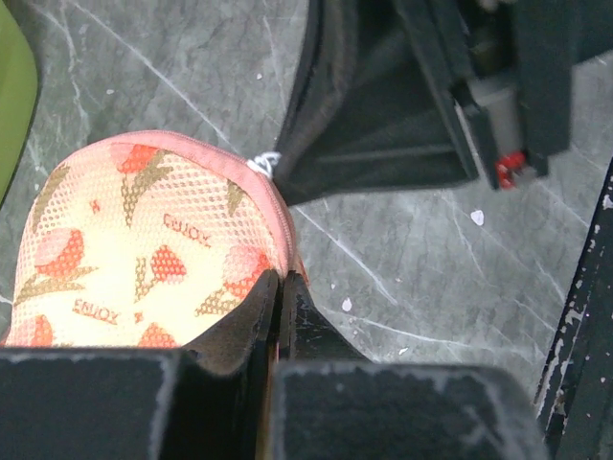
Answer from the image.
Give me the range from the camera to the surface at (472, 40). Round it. It's 9cm away.
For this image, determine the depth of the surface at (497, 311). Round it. 27cm.
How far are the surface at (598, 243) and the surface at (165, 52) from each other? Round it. Straight line: 33cm.
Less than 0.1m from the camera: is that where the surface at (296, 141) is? Nope
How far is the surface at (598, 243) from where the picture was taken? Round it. Depth: 28cm.
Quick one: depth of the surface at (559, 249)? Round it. The camera is 28cm from the surface at (559, 249).
